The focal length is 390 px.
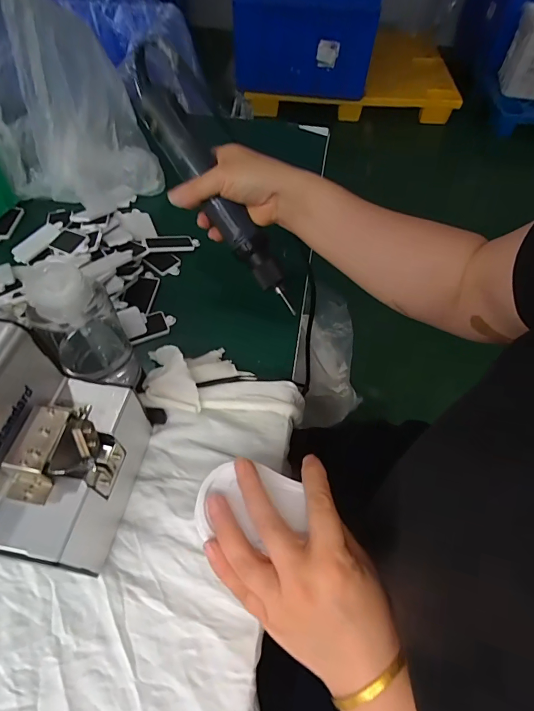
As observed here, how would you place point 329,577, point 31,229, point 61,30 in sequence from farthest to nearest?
point 31,229 → point 61,30 → point 329,577

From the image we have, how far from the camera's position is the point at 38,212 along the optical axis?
530mm

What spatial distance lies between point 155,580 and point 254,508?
106mm

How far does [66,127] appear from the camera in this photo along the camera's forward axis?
18.42 inches

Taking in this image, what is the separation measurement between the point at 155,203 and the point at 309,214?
0.967 feet

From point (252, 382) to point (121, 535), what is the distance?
0.174 m

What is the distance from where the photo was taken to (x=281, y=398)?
38.2cm

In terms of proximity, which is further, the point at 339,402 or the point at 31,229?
the point at 339,402

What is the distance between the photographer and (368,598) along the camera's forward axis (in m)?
0.240

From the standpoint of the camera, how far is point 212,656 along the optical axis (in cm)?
27.0

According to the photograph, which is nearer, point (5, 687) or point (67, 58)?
point (5, 687)

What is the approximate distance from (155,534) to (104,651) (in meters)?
0.079

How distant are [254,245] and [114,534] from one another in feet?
0.979

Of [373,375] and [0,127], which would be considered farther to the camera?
[373,375]

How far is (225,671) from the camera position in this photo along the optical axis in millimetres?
266

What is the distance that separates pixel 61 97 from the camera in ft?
1.477

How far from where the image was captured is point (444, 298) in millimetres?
382

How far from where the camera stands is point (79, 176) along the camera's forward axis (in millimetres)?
502

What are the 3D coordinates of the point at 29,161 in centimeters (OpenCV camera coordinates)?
(-31.8, -26.1, 51.6)

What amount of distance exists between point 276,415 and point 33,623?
24.3 centimetres

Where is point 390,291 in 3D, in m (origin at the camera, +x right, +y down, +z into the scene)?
(0.127, -0.066, 0.396)

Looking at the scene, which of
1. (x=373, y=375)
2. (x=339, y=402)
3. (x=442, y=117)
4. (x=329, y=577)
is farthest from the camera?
(x=442, y=117)

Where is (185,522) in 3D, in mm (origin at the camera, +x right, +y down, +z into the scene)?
(-67, 137, 316)
